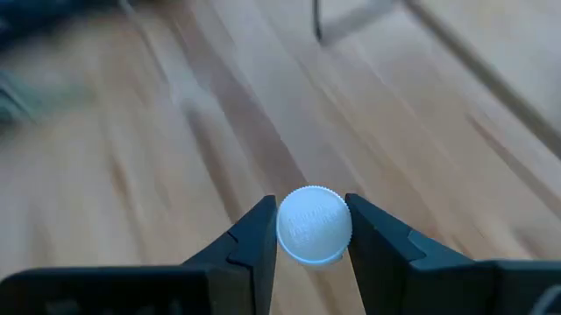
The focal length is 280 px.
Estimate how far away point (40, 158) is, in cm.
33.4
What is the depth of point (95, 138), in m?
0.336
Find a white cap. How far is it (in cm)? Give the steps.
Location: (314, 226)
Edge pixels: (309, 264), (318, 187)
Span in the image = √((318 − 309)² + (264 − 187)²) = 78 px
True span ≈ 2.5 cm
Distance = focal length × true span / span in the image = 280 × 2.5 / 78 = 9.0 cm
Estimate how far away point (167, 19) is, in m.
0.393
